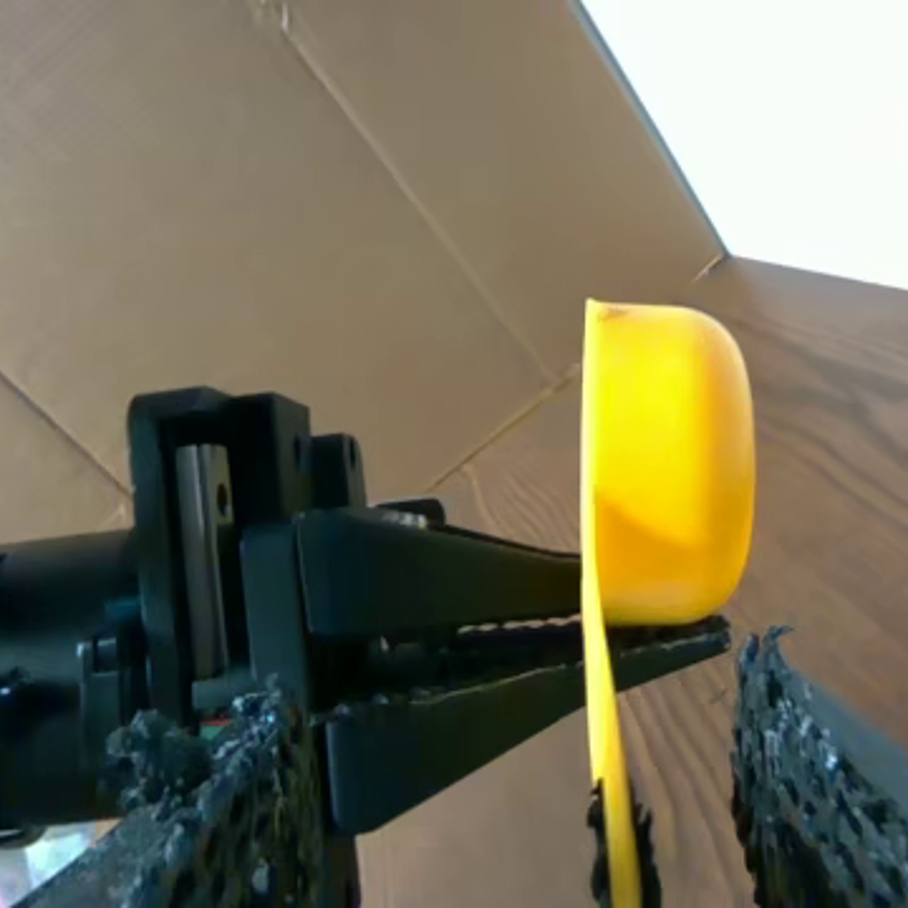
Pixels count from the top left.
Q1. how far left or right do the fingers have to go to be in line with the scoop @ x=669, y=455
A1. Right: 2.9 centimeters.

Q2. Looking through the wrist camera, do I go up or down to face the scoop head-on?
A2. Up.

Q3. Distance the end effector must still advance to come level with the scoop?
A3. 5.2 centimeters.

